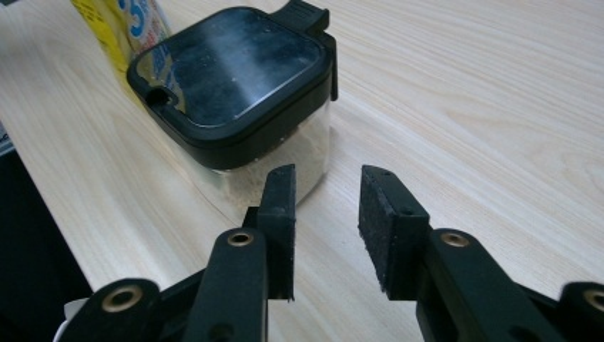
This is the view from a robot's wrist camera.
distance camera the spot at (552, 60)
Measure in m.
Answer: Looking through the camera, the spot at (552, 60) is about 0.253m away.
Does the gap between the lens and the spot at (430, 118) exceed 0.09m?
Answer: yes
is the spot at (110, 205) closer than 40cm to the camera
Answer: yes
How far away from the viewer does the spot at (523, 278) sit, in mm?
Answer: From where the picture was taken, the spot at (523, 278) is about 158mm away.
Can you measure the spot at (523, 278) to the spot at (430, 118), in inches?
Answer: Going straight from the spot at (523, 278) to the spot at (430, 118) covers 4.6in.
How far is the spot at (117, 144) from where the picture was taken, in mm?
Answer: Measured from the camera, the spot at (117, 144) is 228mm away.
